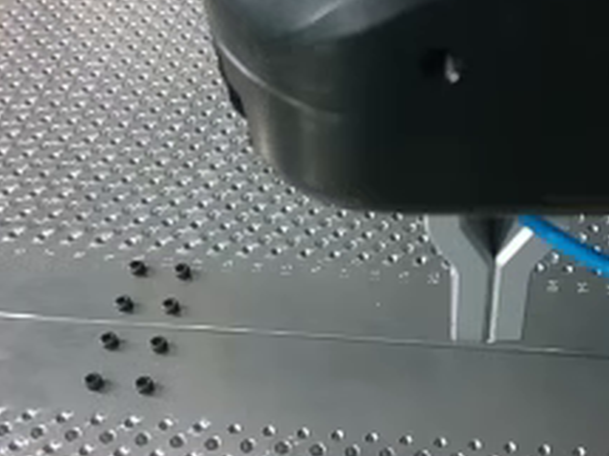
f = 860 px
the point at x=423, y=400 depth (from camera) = 50.4 centimetres
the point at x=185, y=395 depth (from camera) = 52.3 centimetres
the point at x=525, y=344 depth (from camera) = 52.5 centimetres
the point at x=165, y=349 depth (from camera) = 54.8 centimetres
